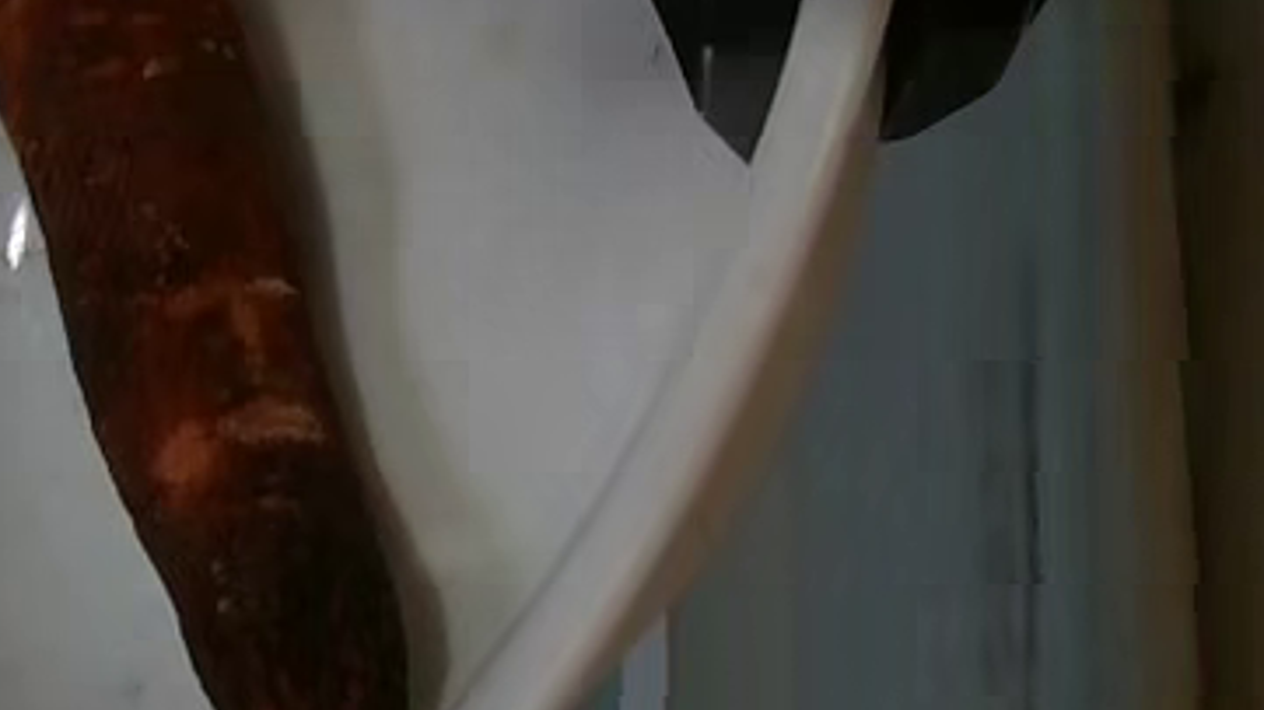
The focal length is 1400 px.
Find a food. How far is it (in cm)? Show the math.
Position in the image: (166, 309)
Opposite edges: (65, 319), (299, 247)
Span in pixels = sqrt((299 - 65)^2 + (319 - 247)^2) = 245 px
Real span ≈ 2.2 cm
Depth = focal length * real span / span in pixels = 1400 * 2.2 / 245 = 12.6 cm
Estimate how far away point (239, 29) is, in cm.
14.0
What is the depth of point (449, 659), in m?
0.113
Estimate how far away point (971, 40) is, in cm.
7.8
